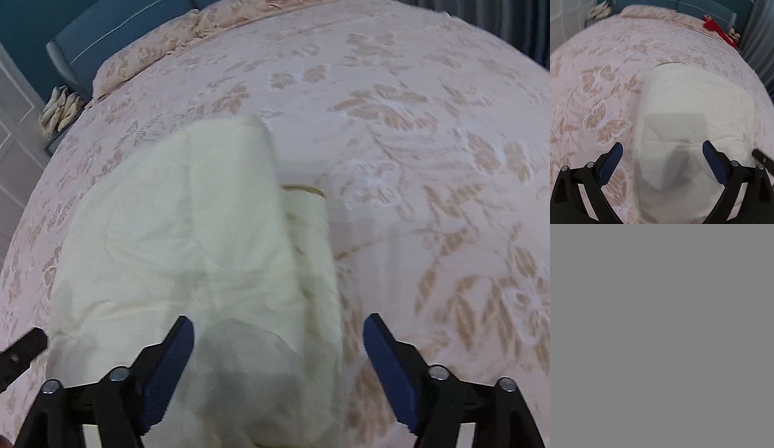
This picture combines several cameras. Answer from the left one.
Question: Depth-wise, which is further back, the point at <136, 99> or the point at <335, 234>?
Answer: point at <136, 99>

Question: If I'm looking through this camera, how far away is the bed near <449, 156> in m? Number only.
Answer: 0.243

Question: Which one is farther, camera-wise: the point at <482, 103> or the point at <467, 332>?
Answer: point at <482, 103>

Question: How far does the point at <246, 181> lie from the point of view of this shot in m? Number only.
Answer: 0.155

